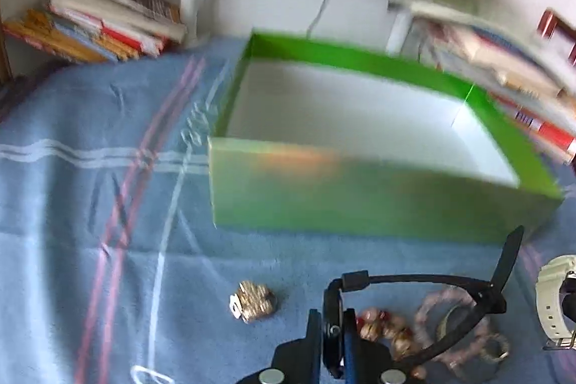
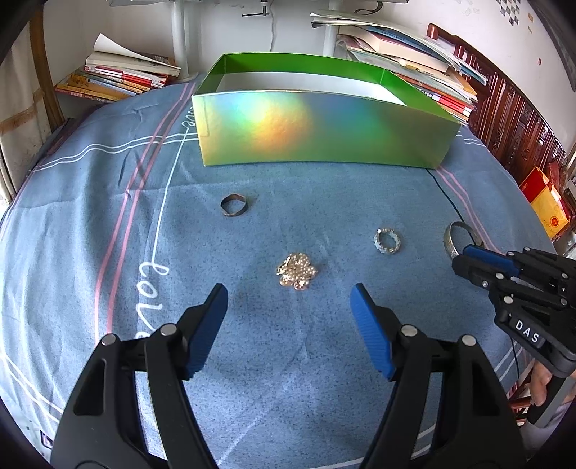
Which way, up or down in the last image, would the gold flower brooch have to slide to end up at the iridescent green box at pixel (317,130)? Up
